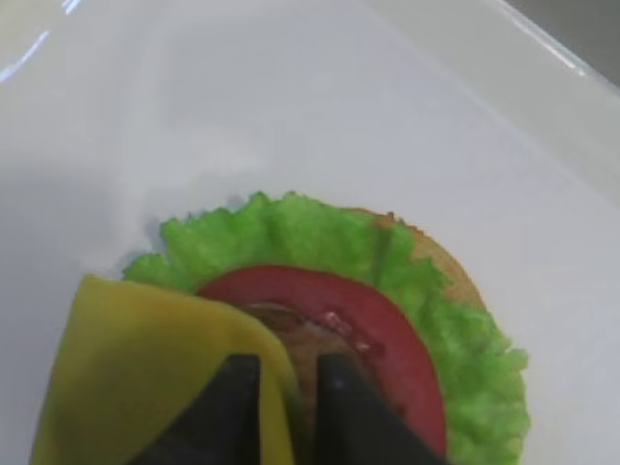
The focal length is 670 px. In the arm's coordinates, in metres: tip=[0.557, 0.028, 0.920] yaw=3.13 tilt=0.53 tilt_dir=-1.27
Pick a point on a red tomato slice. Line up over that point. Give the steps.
Red tomato slice: pixel (388, 334)
Where the gripper would land: (332, 383)
Error right in the picture ~ 0.017 m
Error up in the picture ~ 0.013 m
Picture right, in the arm's axes = (cos(yaw), sin(yaw)) = (cos(3.13), sin(3.13)) = (-1.000, 0.012)
Picture up, in the arm's axes = (-sin(yaw), cos(yaw)) = (-0.012, -1.000)
Move = error right * picture right + error up * picture up = 0.017 * (-1.000, 0.012) + 0.013 * (-0.012, -1.000) = (-0.017, -0.013) m
Goal = tip + move = (0.557, 0.028) + (-0.017, -0.013) = (0.540, 0.015) m
Distance to move = sqrt((-0.017)**2 + (-0.013)**2) = 0.021 m
Already lined up (within 0.02 m)? 0.021 >= 0.02, so no
